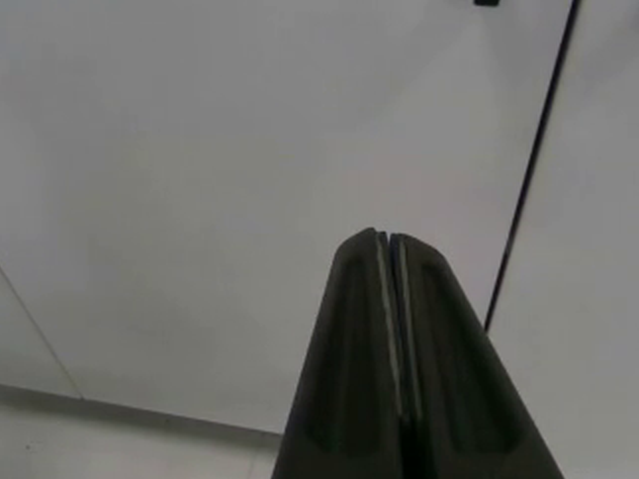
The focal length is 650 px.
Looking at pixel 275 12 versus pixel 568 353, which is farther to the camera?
pixel 568 353

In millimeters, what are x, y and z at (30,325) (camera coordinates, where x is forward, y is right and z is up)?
(619, -272, -83)

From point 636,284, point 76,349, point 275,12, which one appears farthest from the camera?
point 76,349

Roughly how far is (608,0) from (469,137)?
3.98 inches

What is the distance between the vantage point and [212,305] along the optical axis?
545 millimetres

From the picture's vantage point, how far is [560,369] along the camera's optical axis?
21.09 inches

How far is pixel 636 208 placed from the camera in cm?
39.7

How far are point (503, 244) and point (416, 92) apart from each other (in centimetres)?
13.6

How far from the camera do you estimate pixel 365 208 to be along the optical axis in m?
0.433

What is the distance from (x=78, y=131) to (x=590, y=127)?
0.309 metres

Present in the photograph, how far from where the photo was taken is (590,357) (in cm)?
51.7

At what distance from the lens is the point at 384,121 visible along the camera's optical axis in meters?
0.379

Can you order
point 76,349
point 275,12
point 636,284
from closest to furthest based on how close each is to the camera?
1. point 275,12
2. point 636,284
3. point 76,349

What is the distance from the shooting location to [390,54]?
347 mm

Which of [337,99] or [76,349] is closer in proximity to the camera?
[337,99]

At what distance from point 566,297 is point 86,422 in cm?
59.3

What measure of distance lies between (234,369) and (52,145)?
28.2cm

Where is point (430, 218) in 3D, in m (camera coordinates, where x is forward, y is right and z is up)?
(0.430, 0.074, 0.013)

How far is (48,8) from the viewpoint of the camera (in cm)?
35.8

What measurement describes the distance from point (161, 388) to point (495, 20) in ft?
1.673

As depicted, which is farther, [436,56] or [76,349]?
[76,349]

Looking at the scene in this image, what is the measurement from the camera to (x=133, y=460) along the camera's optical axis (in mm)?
755

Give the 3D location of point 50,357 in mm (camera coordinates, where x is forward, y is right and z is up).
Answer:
(662, -272, -121)
